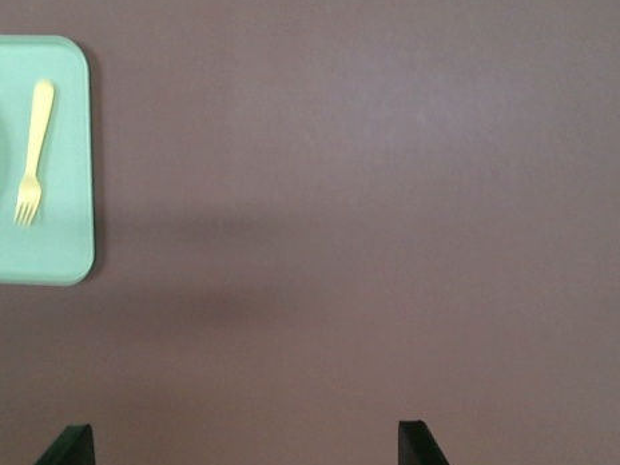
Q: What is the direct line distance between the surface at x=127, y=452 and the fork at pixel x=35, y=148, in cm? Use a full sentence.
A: A string stretched from the surface at x=127, y=452 to the fork at pixel x=35, y=148 would measure 37.1 centimeters.
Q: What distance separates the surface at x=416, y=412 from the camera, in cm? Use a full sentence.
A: The image puts the surface at x=416, y=412 at a depth of 59.2 centimeters.
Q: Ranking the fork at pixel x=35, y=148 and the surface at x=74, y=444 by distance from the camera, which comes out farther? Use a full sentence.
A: Of the fork at pixel x=35, y=148 and the surface at x=74, y=444, the camera is farther from the fork at pixel x=35, y=148.
